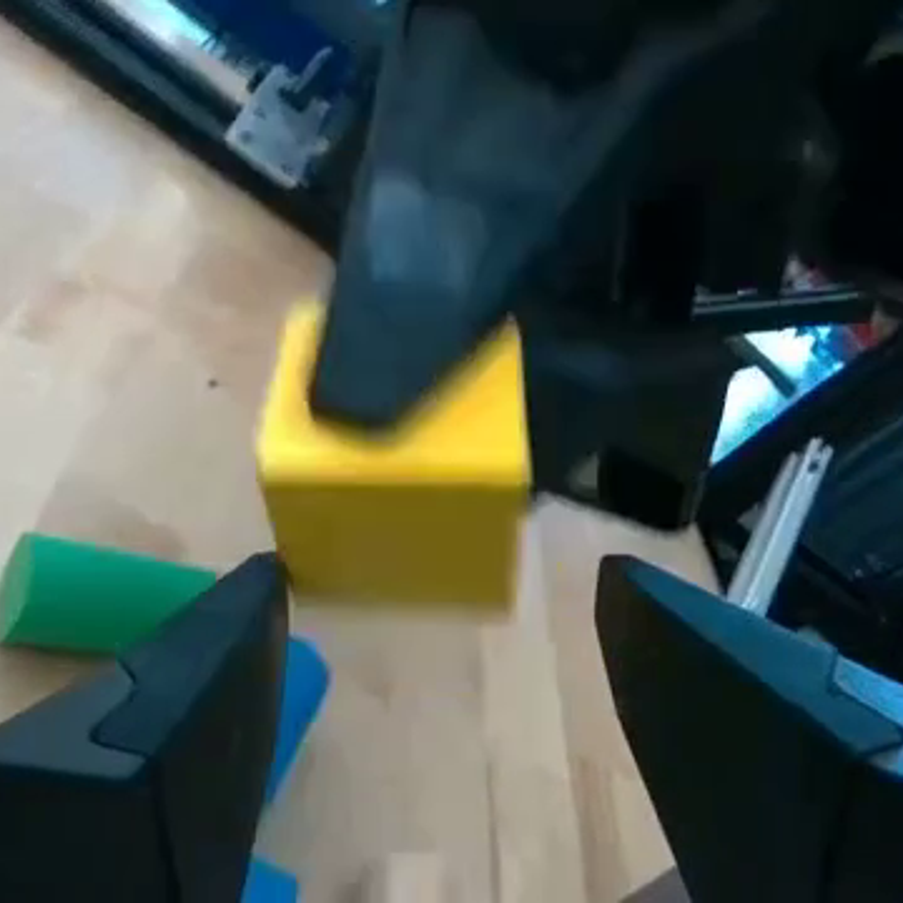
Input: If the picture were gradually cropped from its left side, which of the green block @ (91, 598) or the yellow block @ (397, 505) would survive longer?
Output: the yellow block
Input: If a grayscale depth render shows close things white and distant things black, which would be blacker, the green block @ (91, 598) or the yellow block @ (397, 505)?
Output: the green block
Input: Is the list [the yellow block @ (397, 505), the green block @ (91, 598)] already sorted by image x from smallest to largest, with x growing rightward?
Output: no
